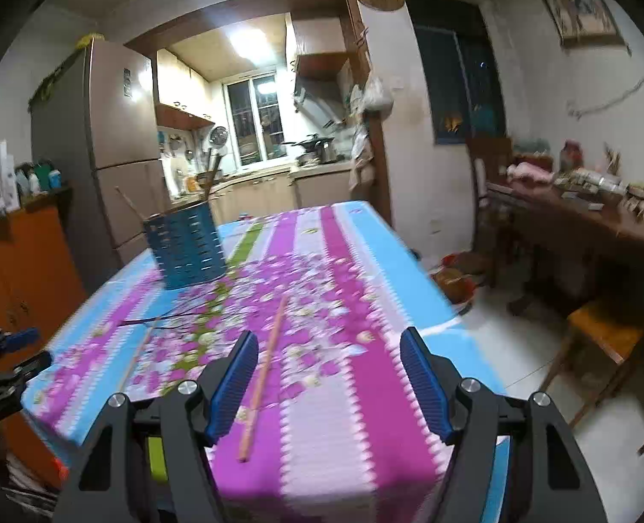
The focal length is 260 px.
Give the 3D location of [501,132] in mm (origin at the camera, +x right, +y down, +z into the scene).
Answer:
(1483, -1100, 1613)

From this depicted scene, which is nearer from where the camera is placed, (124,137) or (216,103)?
(124,137)

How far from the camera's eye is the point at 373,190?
68.08 inches

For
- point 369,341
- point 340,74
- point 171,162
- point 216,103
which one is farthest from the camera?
point 216,103

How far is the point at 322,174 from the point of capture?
177.8 cm

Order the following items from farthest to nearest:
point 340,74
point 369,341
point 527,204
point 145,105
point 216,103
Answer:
1. point 216,103
2. point 340,74
3. point 145,105
4. point 527,204
5. point 369,341

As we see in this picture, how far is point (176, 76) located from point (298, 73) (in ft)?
4.073

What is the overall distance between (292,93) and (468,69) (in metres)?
1.881

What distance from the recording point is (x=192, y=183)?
286.1 centimetres

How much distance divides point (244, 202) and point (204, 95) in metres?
1.593

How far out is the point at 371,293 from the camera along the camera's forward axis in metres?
0.337

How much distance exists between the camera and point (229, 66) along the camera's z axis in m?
2.515

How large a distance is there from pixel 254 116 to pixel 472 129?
9.521 feet

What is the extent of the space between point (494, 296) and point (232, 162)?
3.480 metres

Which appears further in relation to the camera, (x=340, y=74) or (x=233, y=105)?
(x=233, y=105)

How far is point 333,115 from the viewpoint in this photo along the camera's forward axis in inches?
85.73

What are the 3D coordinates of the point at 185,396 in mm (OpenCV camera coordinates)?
(-44, 42, 67)

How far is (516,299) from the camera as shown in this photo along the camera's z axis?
1.222 meters

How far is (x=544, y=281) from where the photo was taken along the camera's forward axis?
1.122 metres

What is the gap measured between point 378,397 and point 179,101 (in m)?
2.769

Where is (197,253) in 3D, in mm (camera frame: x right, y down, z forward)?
(-220, -16, 430)

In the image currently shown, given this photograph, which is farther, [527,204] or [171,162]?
[171,162]

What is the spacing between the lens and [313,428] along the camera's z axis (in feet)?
0.572
